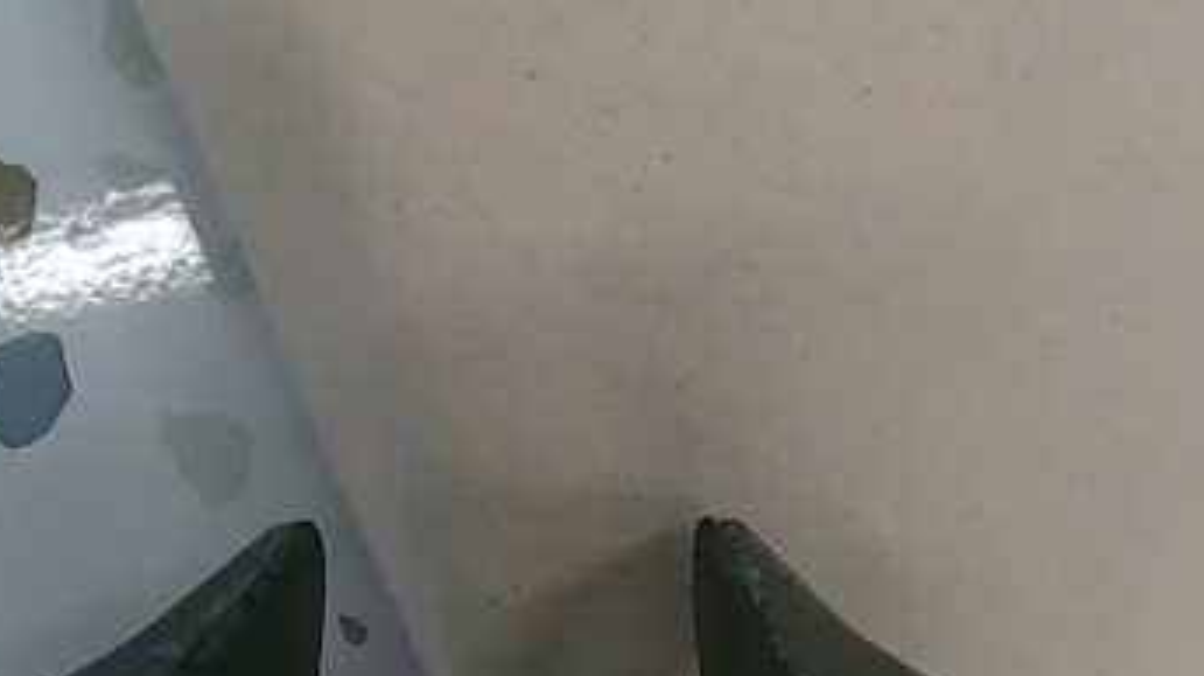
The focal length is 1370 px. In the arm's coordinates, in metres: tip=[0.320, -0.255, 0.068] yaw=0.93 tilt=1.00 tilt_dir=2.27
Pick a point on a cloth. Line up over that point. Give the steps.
Cloth: pixel (894, 15)
Going straight down, the gripper lands at: (474, 536)
Offset right in the picture: about 0.056 m
Offset up in the picture: about 0.069 m
Picture right, in the arm's axes = (cos(yaw), sin(yaw)) = (cos(0.93), sin(0.93)) = (0.598, 0.802)
Picture up, in the arm's axes = (-sin(yaw), cos(yaw)) = (-0.802, 0.598)
Move = offset right * picture right + offset up * picture up = 0.056 * (0.598, 0.802) + 0.069 * (-0.802, 0.598) = (-0.022, 0.086) m
Goal = tip + move = (0.320, -0.255) + (-0.022, 0.086) = (0.298, -0.169) m
Distance to move = sqrt((-0.022)^2 + 0.086^2) = 0.089 m
Already lined up (within 0.02 m)? 0.089 >= 0.02, so no
